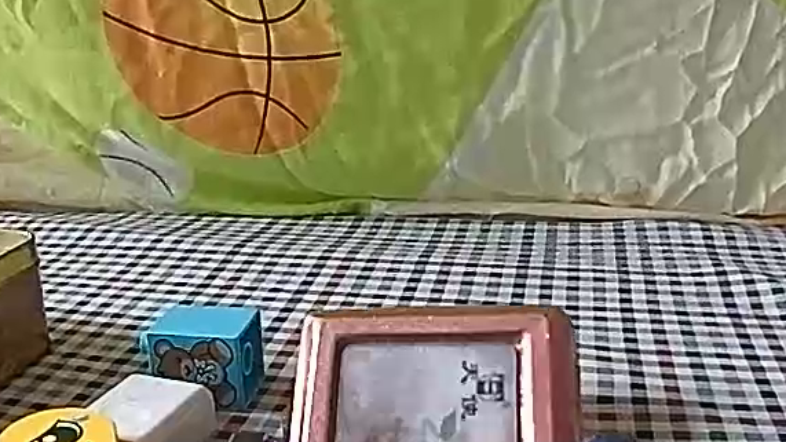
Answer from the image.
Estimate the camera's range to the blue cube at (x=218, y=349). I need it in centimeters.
30.6

